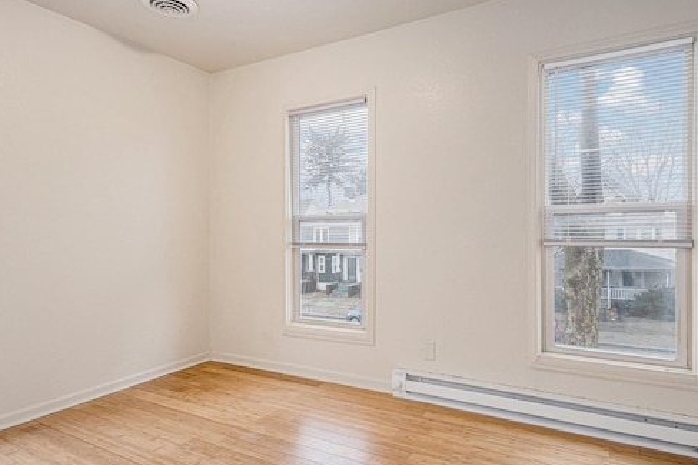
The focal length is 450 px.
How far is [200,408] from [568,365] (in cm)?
240

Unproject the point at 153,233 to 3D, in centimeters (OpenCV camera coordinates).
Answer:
(-159, 1, 378)

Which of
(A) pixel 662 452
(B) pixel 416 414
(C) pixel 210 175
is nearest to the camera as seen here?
(A) pixel 662 452

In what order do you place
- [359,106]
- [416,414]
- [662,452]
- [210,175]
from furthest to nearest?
[210,175] → [359,106] → [416,414] → [662,452]

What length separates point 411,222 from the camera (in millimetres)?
3213

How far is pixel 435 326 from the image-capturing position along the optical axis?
10.2ft

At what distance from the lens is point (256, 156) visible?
398cm

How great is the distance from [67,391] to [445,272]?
2.72 m

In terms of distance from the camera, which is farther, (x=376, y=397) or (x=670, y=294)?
(x=376, y=397)

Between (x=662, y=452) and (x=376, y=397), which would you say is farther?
(x=376, y=397)

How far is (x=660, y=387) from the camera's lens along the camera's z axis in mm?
2405

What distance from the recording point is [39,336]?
305 centimetres

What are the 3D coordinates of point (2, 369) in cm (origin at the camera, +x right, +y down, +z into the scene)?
(-212, 84, 288)

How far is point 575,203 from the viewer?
8.77ft

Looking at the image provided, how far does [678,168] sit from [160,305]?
380 cm

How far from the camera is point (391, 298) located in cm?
331

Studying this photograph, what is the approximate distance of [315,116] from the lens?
3760mm

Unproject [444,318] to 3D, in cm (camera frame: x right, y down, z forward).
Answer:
(66, 59, 309)

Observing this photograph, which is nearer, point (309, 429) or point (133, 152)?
point (309, 429)

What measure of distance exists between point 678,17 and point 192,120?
3.63 metres

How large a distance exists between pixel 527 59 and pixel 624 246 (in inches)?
50.6

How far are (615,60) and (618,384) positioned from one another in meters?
1.89

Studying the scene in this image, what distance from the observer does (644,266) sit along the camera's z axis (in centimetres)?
252
